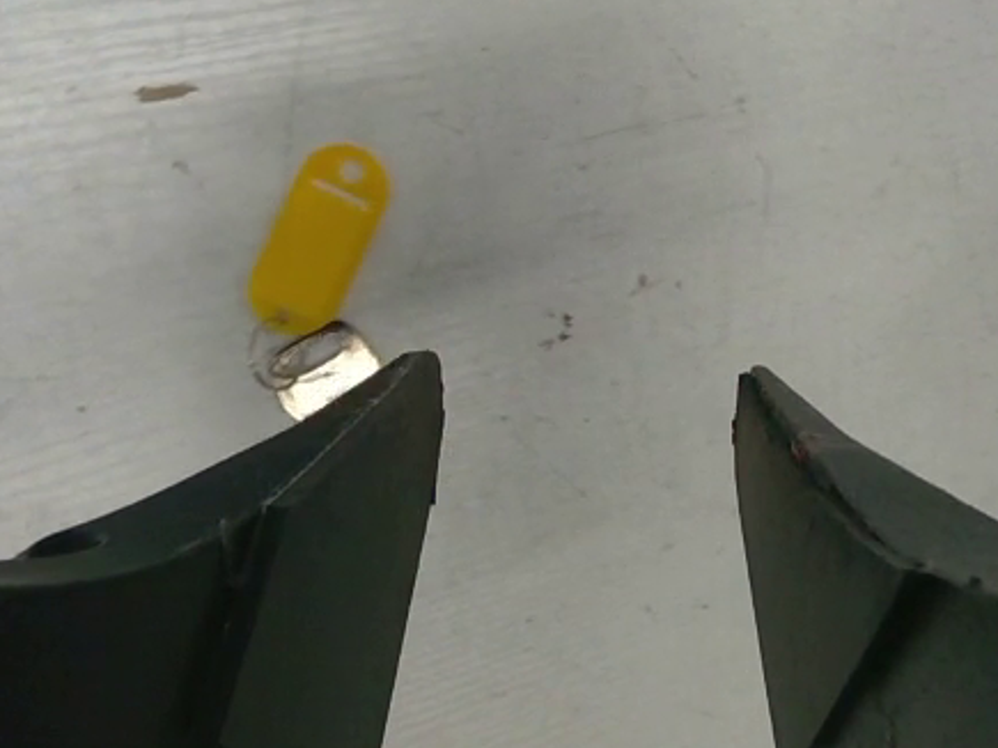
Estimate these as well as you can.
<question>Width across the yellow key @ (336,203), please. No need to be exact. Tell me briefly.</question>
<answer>Around 2 centimeters, I'd say.</answer>
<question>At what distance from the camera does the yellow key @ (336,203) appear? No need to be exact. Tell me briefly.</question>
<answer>Estimated at 22 centimeters.</answer>
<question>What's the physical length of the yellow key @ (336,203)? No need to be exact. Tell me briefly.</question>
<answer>5 centimeters, roughly.</answer>
